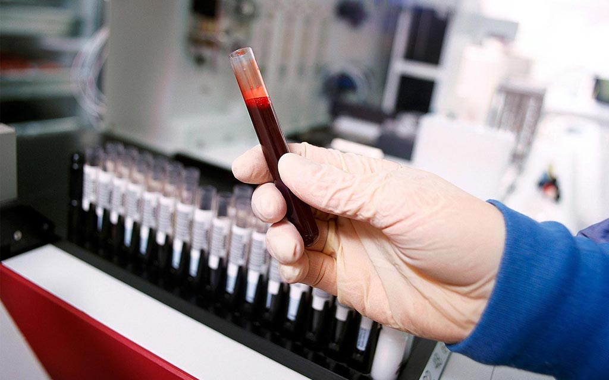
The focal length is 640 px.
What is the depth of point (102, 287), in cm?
39.7
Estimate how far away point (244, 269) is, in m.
0.397
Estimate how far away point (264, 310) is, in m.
0.385
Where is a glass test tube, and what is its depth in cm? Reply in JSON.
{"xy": [270, 136], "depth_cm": 30.7}
